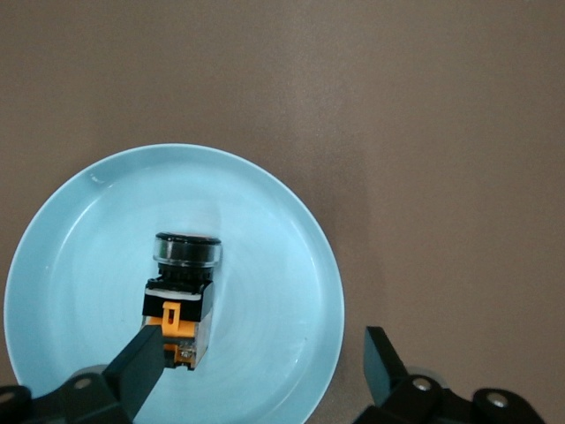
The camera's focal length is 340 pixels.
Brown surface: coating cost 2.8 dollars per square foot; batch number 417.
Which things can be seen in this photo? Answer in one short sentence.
A light blue plate, a black and orange push-button switch, two dark gripper fingers and a plain brown surface are in view.
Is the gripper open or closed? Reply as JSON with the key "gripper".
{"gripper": "open"}
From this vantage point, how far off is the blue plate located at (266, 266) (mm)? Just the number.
203
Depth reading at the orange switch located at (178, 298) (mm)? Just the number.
166
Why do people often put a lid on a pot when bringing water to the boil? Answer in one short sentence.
A lid keeps heat in, so the water boils sooner.
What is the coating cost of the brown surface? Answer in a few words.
2.8 dollars per square foot
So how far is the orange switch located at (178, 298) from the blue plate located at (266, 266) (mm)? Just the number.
56
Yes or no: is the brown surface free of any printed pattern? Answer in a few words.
Yes, it's plain.
